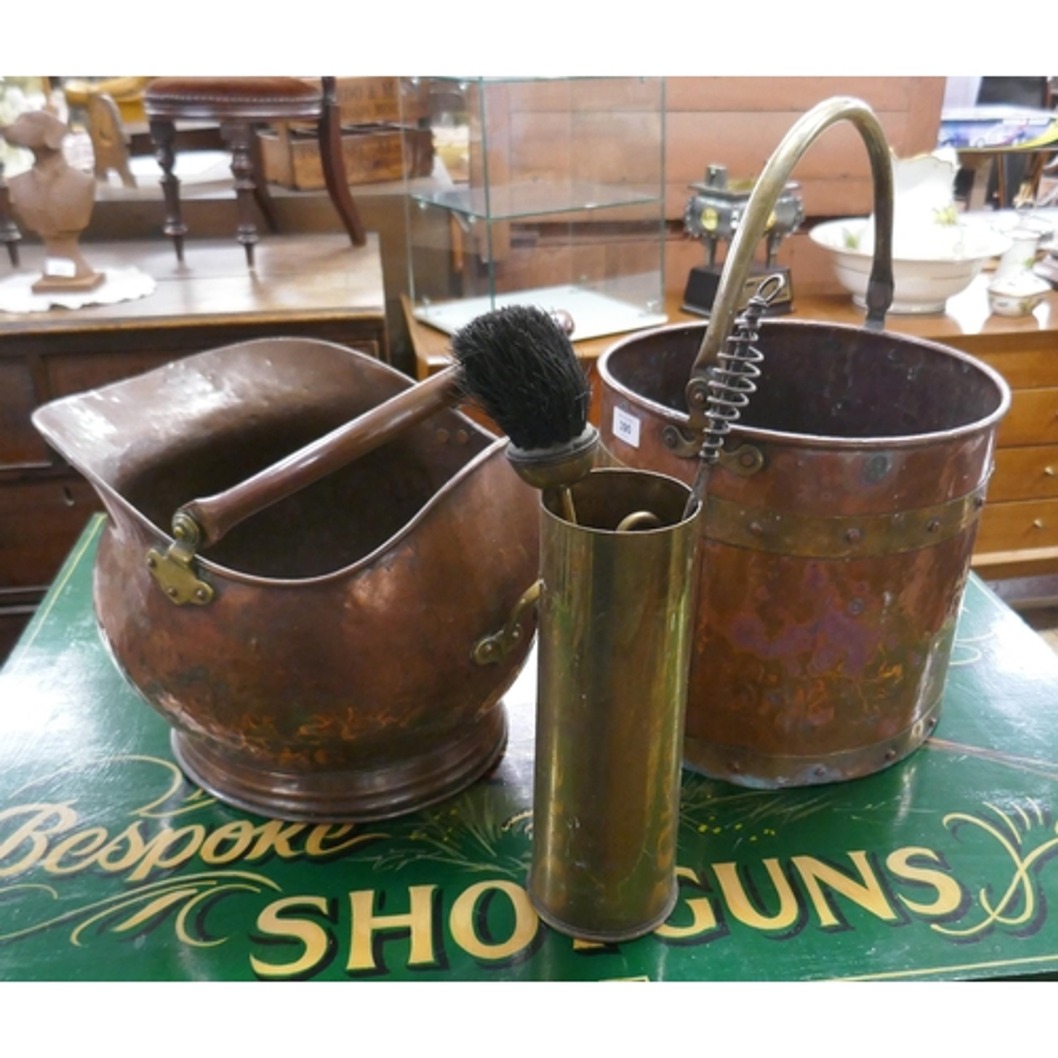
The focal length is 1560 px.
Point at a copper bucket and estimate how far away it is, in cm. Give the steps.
Position in the image: (815, 513)
Edges: (809, 119), (822, 779)
Size in the image = √((822 - 809)² + (779 - 119)²) = 660 px
Physical size ≈ 49.8 cm
Distance = focal length · physical size / size in the image = 1560 · 49.8 / 660 = 117.7 cm
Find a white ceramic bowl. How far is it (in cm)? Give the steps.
Position in the image: (906, 269)
Edges: (811, 238), (1001, 252)
Size in the image = √((1001 - 811)² + (252 - 238)²) = 191 px
Physical size ≈ 28.7 cm
Distance = focal length · physical size / size in the image = 1560 · 28.7 / 191 = 234.4 cm
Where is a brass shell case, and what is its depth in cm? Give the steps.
Position in the image: (610, 703)
Edges: (602, 940), (623, 470)
Size in the image = √((623 - 602)² + (940 - 470)²) = 470 px
Physical size ≈ 30.9 cm
Distance = focal length · physical size / size in the image = 1560 · 30.9 / 470 = 102.6 cm
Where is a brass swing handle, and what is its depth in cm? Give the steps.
Position in the image: (760, 223)
Edges: (692, 430), (874, 117)
Size in the image = √((874 - 692)² + (430 - 117)²) = 362 px
Physical size ≈ 25.1 cm
Distance = focal length · physical size / size in the image = 1560 · 25.1 / 362 = 108.2 cm
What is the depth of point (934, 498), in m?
1.133
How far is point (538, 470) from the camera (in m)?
0.971
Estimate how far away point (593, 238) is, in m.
2.417
